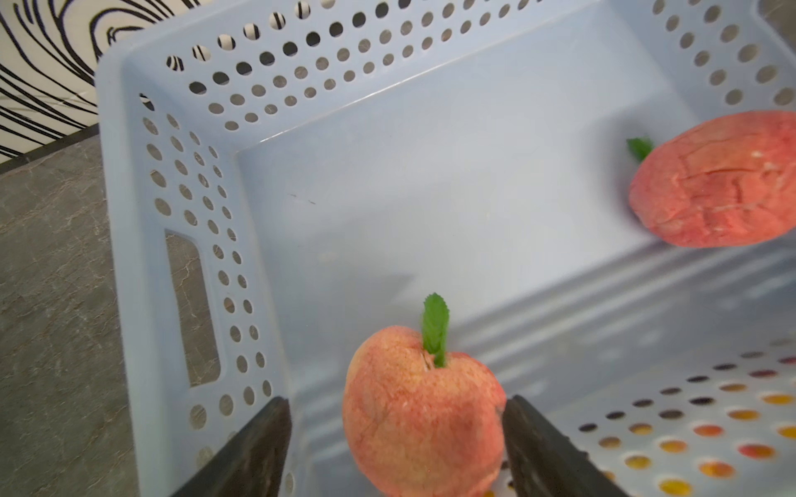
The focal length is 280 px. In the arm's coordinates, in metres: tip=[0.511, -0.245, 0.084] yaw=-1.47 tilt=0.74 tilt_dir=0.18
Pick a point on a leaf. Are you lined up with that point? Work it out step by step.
Leaf: pixel (432, 347)
Where the gripper would land if it went straight down: (399, 397)
Offset right in the picture: about 0.015 m
Offset up in the picture: about 0.018 m
Picture right, in the arm's axes = (cos(yaw), sin(yaw)) = (cos(-1.47), sin(-1.47)) = (0.101, -0.995)
Picture up, in the arm's axes = (-sin(yaw), cos(yaw)) = (0.995, 0.101)
Move = offset right * picture right + offset up * picture up = 0.015 * (0.101, -0.995) + 0.018 * (0.995, 0.101) = (0.019, -0.013) m
Target = tip + move = (0.511, -0.245) + (0.019, -0.013) = (0.530, -0.258) m
Distance to move = sqrt(0.019^2 + (-0.013)^2) = 0.023 m
Lined up (within 0.02 m)? 0.023 >= 0.02, so no
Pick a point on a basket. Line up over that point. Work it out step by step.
Basket: pixel (391, 147)
Where the gripper would land if it went straight down: (399, 397)
Offset right in the picture: about -0.007 m
Offset up in the picture: about 0.144 m
Picture right, in the arm's axes = (cos(yaw), sin(yaw)) = (cos(-1.47), sin(-1.47)) = (0.101, -0.995)
Picture up, in the arm's axes = (-sin(yaw), cos(yaw)) = (0.995, 0.101)
Move = offset right * picture right + offset up * picture up = -0.007 * (0.101, -0.995) + 0.144 * (0.995, 0.101) = (0.143, 0.022) m
Target = tip + move = (0.511, -0.245) + (0.143, 0.022) = (0.654, -0.223) m
Distance to move = sqrt(0.143^2 + 0.022^2) = 0.145 m
Lined up before the move (within 0.02 m)? 0.145 >= 0.02, so no
